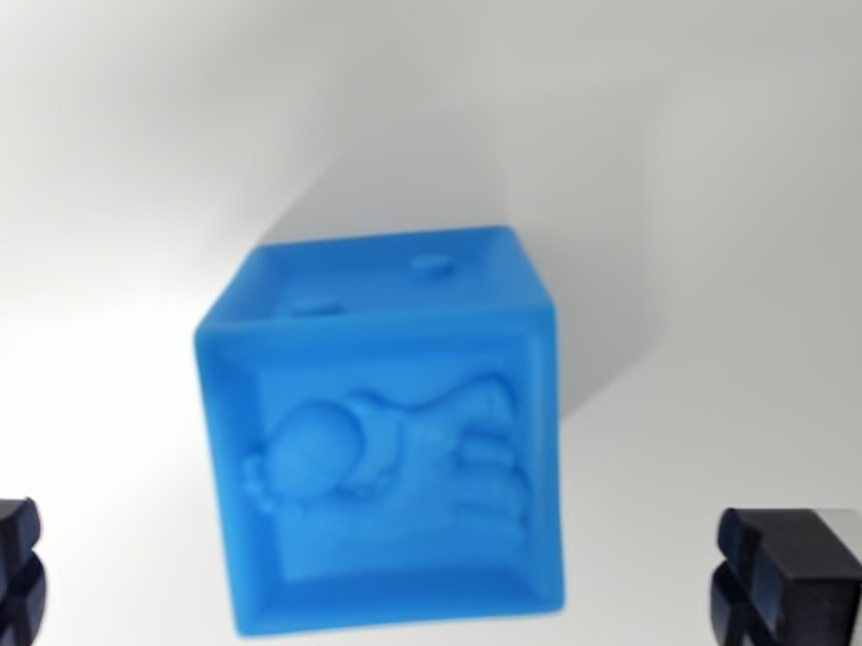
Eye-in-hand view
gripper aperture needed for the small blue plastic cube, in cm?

approximately 5.2 centimeters

